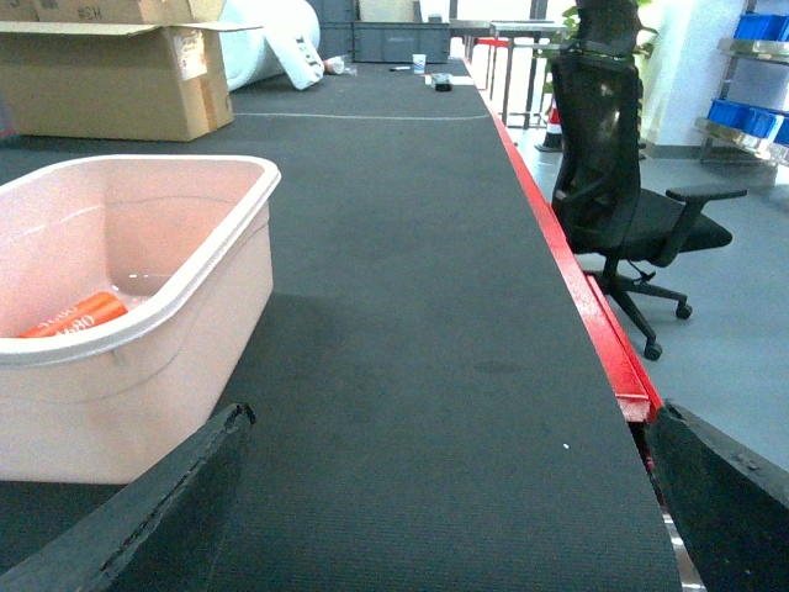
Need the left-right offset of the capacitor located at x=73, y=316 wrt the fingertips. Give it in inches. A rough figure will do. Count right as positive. -12
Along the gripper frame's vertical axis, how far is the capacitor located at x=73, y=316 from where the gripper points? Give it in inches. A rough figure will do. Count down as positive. 6
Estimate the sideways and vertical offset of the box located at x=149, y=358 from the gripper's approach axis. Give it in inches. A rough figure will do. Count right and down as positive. -6, 4
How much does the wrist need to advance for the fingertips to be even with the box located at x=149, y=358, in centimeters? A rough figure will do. 15
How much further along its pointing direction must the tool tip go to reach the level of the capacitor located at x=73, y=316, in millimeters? 292
